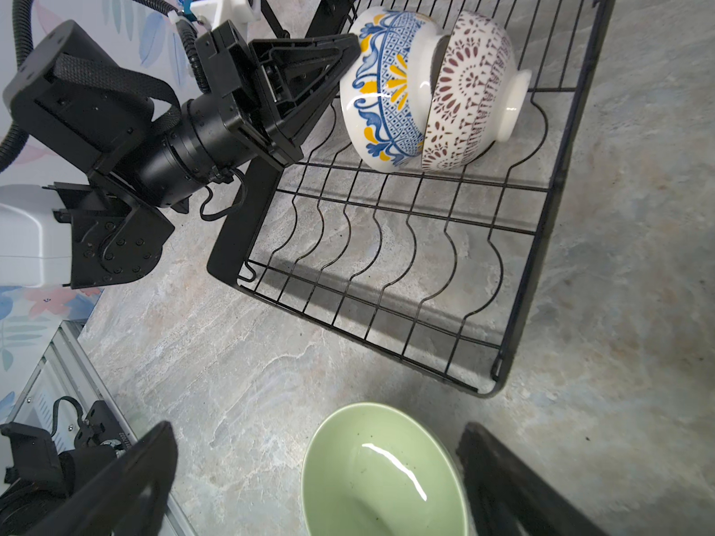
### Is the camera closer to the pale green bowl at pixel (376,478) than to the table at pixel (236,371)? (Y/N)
Y

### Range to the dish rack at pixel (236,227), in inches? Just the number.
13.8

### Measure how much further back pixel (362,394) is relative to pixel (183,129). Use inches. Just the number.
3.1

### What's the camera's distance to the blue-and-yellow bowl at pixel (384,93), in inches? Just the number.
9.0

